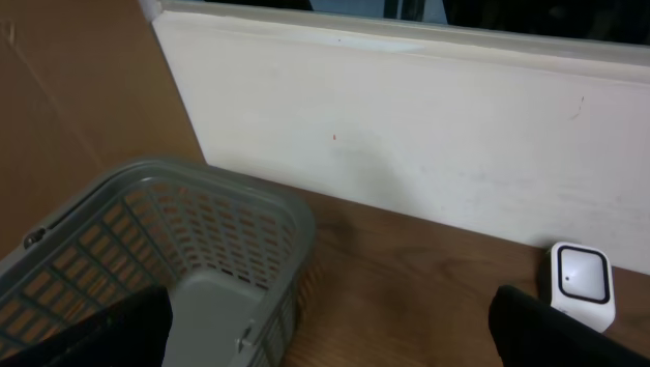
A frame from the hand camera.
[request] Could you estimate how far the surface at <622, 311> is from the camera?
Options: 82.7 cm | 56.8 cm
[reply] 56.8 cm
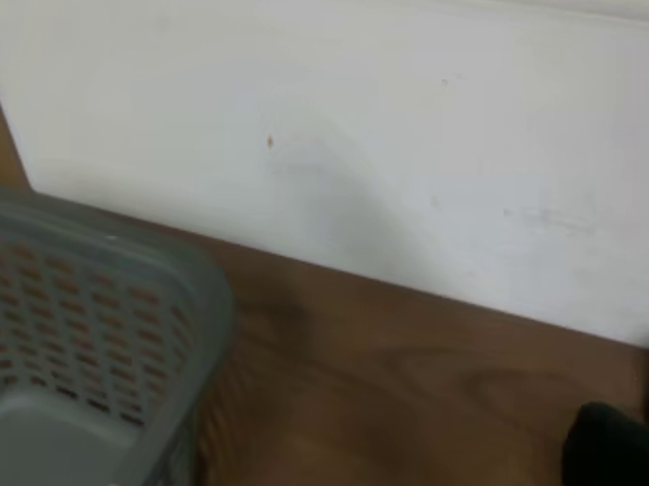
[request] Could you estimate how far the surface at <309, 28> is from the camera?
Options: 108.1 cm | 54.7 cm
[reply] 54.7 cm
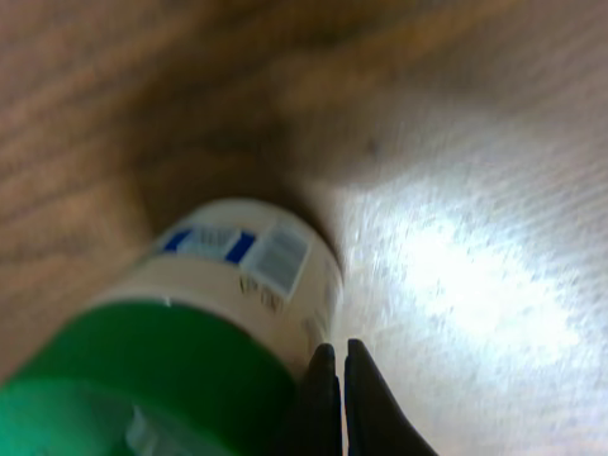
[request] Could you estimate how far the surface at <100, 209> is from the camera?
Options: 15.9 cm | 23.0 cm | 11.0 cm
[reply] 15.9 cm
